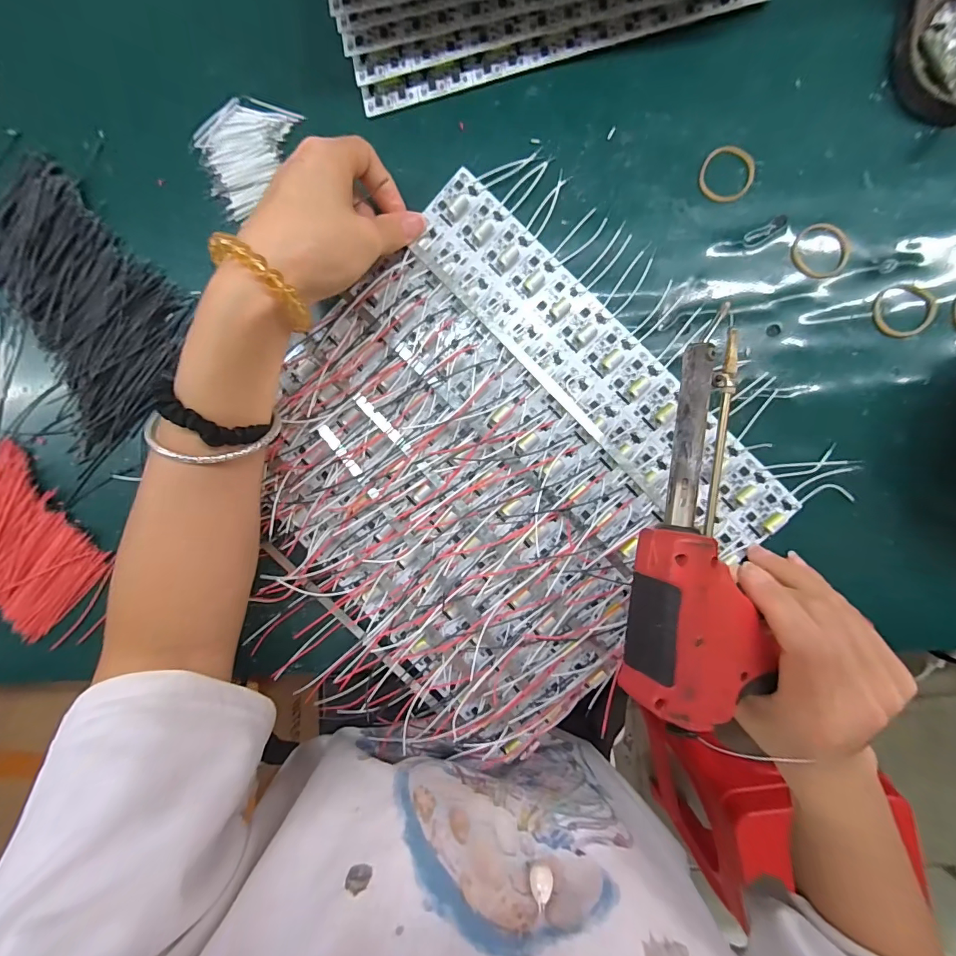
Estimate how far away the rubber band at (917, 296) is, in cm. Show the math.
Endpoints: (870, 311), (937, 311)
Real span ≈ 3.9 cm
Span in pixels = 937 − 870 = 67 px
Focal length ≈ 420 px
Distance = focal length × real span / span in pixels = 420 × 3.9 / 67 = 24.4 cm
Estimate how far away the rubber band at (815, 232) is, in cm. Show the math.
Endpoints: (789, 251), (851, 251)
Real span ≈ 3.6 cm
Span in pixels = 851 − 789 = 62 px
Distance = focal length × real span / span in pixels = 420 × 3.6 / 62 = 24.4 cm
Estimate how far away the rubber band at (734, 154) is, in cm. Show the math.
Endpoints: (697, 177), (756, 177)
Real span ≈ 3.5 cm
Span in pixels = 756 − 697 = 59 px
Distance = focal length × real span / span in pixels = 420 × 3.5 / 59 = 24.9 cm
